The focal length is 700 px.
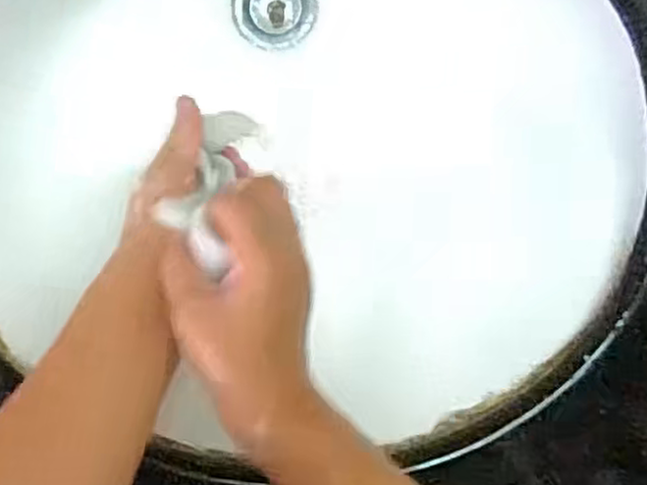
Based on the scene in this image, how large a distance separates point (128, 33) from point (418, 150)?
0.226 metres

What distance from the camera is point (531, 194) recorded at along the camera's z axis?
0.490 m

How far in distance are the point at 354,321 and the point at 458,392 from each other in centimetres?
8.4

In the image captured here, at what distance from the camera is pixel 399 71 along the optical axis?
1.700ft

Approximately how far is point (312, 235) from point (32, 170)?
0.202 m

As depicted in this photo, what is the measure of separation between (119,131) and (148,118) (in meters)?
0.024

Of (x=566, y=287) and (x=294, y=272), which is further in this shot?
(x=566, y=287)

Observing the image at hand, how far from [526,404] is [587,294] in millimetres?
84

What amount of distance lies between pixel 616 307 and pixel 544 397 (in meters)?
0.070

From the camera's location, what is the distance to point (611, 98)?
18.19 inches

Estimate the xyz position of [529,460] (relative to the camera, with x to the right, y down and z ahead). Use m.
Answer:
(0.123, 0.130, 0.448)

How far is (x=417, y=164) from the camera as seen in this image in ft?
1.683

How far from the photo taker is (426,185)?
510 mm

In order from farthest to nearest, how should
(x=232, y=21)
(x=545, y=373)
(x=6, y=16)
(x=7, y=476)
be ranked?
(x=232, y=21), (x=545, y=373), (x=6, y=16), (x=7, y=476)

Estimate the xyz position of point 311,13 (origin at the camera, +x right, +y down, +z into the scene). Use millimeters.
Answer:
(-9, -174, 517)

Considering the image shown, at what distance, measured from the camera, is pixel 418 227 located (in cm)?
51.1

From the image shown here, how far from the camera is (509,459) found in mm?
448

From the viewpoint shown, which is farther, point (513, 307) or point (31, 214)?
point (513, 307)

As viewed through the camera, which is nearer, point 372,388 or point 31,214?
point 31,214

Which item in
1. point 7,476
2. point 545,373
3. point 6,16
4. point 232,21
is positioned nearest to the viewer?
point 7,476

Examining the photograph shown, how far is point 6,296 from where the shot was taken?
1.375 feet

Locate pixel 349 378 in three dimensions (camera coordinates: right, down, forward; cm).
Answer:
(1.6, 9.4, 50.7)

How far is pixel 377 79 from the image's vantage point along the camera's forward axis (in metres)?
0.522
